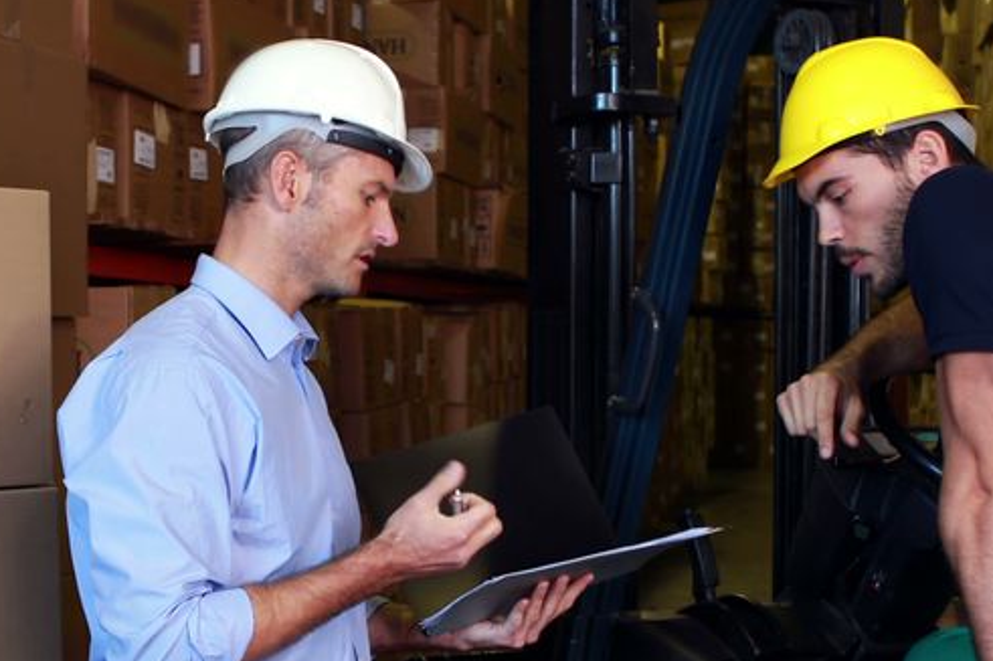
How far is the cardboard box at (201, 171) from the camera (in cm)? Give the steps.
Endpoints: (199, 118), (197, 244)
Physical size ≈ 31.6 cm
Apparent size = √((199 - 197)² + (244 - 118)²) = 126 px
Focal length ≈ 1840 px
Distance = focal length × physical size / apparent size = 1840 × 31.6 / 126 = 461.5 cm
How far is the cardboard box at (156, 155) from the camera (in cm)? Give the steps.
Endpoints: (151, 100), (151, 231)
Physical size ≈ 30.6 cm
Apparent size = 231 - 100 = 131 px
Distance = focal length × physical size / apparent size = 1840 × 30.6 / 131 = 429.8 cm
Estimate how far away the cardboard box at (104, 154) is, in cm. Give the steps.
Endpoints: (106, 85), (104, 226)
Physical size ≈ 31.7 cm
Apparent size = √((106 - 104)² + (226 - 85)²) = 141 px
Distance = focal length × physical size / apparent size = 1840 × 31.7 / 141 = 413.7 cm
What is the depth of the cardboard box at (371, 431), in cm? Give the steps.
Endpoints: (340, 438), (417, 426)
Physical size ≈ 23.3 cm
Apparent size = √((417 - 340)² + (438 - 426)²) = 78 px
Distance = focal length × physical size / apparent size = 1840 × 23.3 / 78 = 549.6 cm
